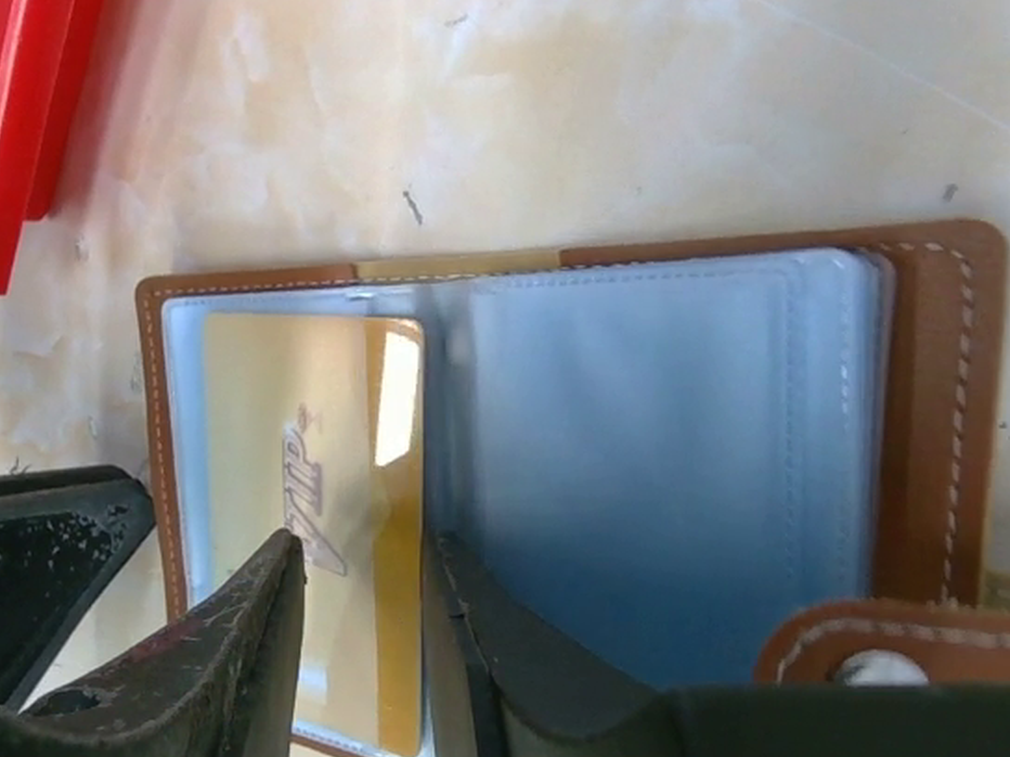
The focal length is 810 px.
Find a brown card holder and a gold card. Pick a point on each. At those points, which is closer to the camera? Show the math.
Brown card holder: at (984, 624), depth ≈ 9.3 cm
Gold card: at (312, 373), depth ≈ 15.5 cm
Compare the depths: 9.3 < 15.5
Closer to the camera: brown card holder
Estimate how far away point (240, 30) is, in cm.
16.9
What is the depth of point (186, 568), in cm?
18.9
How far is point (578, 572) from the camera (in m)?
0.130
